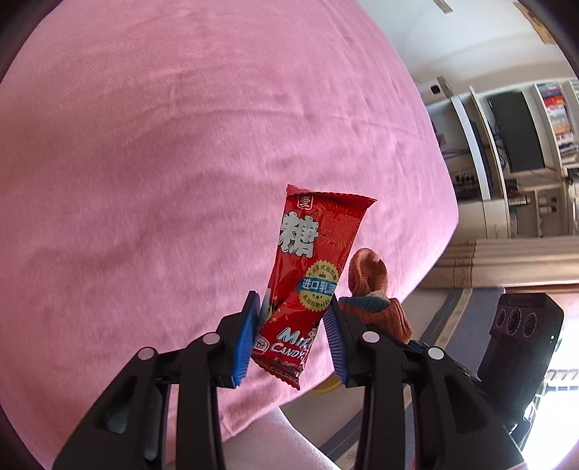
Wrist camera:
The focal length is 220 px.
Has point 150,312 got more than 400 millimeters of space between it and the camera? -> no
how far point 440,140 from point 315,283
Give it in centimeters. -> 186.3
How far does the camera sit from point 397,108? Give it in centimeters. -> 46.0
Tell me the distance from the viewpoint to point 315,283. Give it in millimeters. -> 102
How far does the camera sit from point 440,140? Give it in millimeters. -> 1312
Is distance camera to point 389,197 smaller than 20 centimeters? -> no
